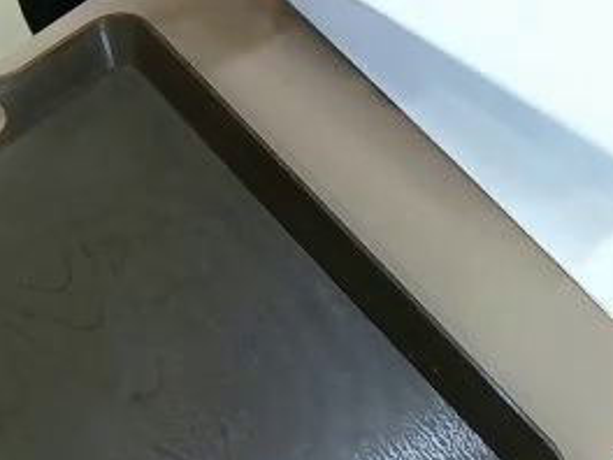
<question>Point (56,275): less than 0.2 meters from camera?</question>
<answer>Nope</answer>
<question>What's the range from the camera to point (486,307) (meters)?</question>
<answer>0.454 meters</answer>
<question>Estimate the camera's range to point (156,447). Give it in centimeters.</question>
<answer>41.8 centimeters</answer>
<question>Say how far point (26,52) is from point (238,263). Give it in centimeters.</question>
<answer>20.1 centimeters</answer>
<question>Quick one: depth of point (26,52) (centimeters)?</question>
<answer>51.1 centimeters</answer>
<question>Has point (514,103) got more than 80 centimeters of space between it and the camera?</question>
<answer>Nope</answer>
